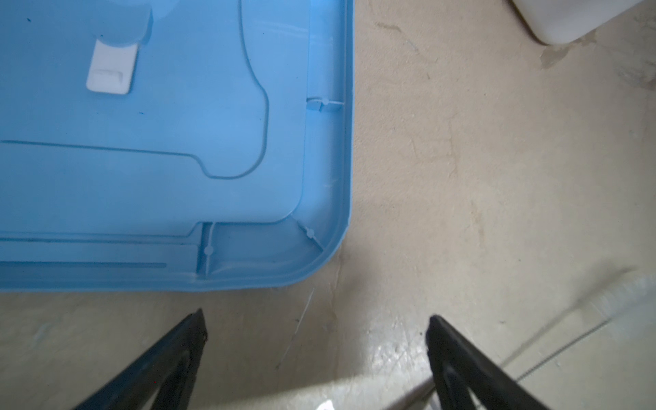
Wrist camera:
Of the two, point x=79, y=161 and point x=512, y=109, the farther is point x=512, y=109.
Of the two, point x=330, y=78 and point x=546, y=137, the farther is point x=546, y=137.
Of the two, point x=377, y=130 and point x=319, y=315, the farther is point x=377, y=130.
The depth of point x=345, y=88 is 13.1 cm.
The segment joining point x=512, y=109 and point x=345, y=88 has a length of 12.6 cm.
